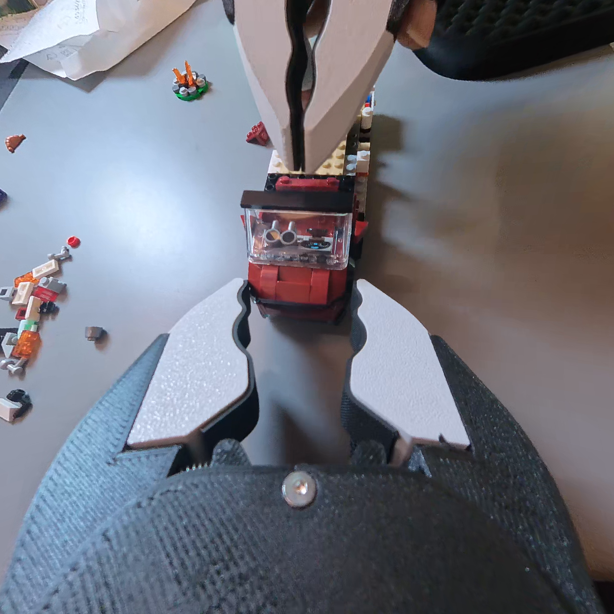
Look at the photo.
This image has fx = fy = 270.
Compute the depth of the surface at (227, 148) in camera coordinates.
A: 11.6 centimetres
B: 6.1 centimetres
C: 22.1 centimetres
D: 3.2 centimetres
C
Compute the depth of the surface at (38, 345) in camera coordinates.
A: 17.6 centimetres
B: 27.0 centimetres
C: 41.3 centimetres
A
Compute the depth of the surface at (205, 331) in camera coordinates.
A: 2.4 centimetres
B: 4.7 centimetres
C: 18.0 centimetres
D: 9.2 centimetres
D
